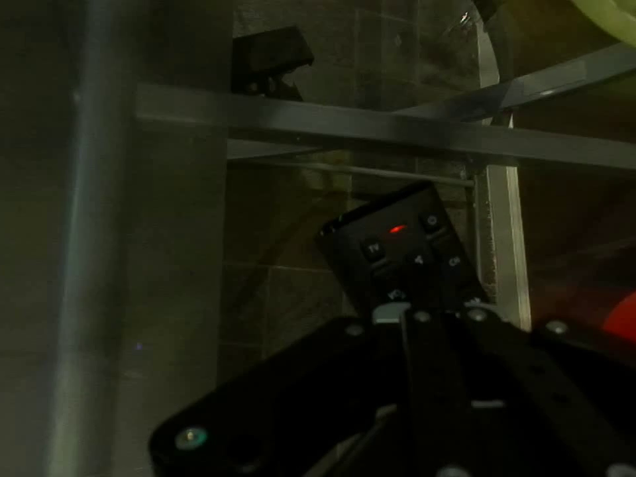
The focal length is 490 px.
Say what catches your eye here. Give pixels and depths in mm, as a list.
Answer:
- remote (396,241): 176 mm

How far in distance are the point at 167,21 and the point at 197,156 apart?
6.3 centimetres

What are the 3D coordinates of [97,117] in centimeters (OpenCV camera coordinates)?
(-8.9, -4.9, 20.0)

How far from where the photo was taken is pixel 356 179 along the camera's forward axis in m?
1.03

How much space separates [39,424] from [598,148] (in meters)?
0.29

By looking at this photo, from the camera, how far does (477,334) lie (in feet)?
0.39

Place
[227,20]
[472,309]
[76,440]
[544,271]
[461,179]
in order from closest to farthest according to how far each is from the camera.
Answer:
[472,309], [76,440], [227,20], [544,271], [461,179]

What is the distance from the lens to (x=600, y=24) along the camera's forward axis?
9.95 inches

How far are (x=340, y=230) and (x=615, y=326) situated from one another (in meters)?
0.13

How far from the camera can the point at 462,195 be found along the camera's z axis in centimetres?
106.7

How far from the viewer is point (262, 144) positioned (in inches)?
8.98

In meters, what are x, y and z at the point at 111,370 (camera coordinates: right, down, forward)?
(-0.078, 0.050, 0.186)

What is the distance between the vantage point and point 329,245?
0.17m

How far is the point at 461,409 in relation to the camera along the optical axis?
0.281 feet

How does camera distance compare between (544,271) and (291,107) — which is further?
(544,271)

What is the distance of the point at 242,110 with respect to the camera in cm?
22.0

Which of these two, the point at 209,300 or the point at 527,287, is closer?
the point at 209,300

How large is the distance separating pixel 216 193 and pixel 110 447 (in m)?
0.10
